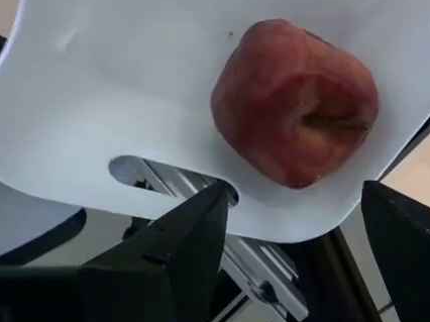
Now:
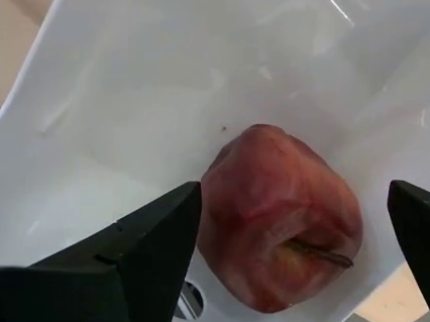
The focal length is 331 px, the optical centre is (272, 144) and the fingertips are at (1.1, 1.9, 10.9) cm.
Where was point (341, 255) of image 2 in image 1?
[360, 121]
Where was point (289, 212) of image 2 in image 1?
[300, 86]
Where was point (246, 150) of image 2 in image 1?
[251, 41]
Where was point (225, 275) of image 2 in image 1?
[252, 157]
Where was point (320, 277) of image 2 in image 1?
[343, 147]
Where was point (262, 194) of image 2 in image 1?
[272, 72]
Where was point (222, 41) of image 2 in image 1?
out of view
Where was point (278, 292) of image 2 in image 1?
[304, 167]
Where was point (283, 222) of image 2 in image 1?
[296, 97]
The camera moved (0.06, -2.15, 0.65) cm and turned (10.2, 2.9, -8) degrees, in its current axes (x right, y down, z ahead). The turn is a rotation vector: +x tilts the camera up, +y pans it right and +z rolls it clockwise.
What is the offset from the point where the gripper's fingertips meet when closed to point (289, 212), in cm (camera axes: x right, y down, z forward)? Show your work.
Same point in image 1: (300, 86)
Lens distortion: small
Corrected for the turn = (300, 86) rotated by (-10.2, -2.9, 8) degrees = (287, 149)
Parallax in y = 149 - 212 = -63 px
Pixels from centre = 149 - 144 = 5 px
Depth = (focal length * move down - pixels from centre * move ahead) / parallax = (331 * (-2.15) - 5 * 0.65) / (-63) = (-711.65 - 3.25) / (-63) = -714.9 / (-63) = 11.3 cm
Right of the camera = (x - centre x) * depth / focal length = (289 - 272) * 11.3 / 331 = 0.6 cm
Down from the camera = (y - centre y) * depth / focal length = (212 - 144) * 11.3 / 331 = 2.3 cm
Offset = (right, down, depth) - fingertips = (0.6, 2.3, 11.3) - (1.1, 1.9, 10.9) = (-0.5, 0.4, 0.4) cm
If I closed now, would that point be between the fingertips? yes
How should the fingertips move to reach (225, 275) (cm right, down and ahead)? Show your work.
Same point in image 1: (252, 157)
Lens distortion: small
Corrected for the turn = (252, 157) rotated by (-10.2, -2.9, 8) degrees = (229, 213)
Parallax in y = 213 - 275 = -62 px
Pixels from centre = 213 - 144 = 69 px
Depth = (focal length * move down - pixels from centre * move ahead) / parallax = (331 * (-2.15) - 69 * 0.65) / (-62) = (-711.65 - 44.85) / (-62) = -756.5 / (-62) = 12.2 cm
Right of the camera = (x - centre x) * depth / focal length = (225 - 272) * 12.2 / 331 = -1.7 cm
Down from the camera = (y - centre y) * depth / focal length = (275 - 144) * 12.2 / 331 = 4.8 cm
Offset = (right, down, depth) - fingertips = (-1.7, 4.8, 12.2) - (1.1, 1.9, 10.9) = (-2.8, 2.9, 1.3) cm
If I closed now, would that point be between the fingertips? no
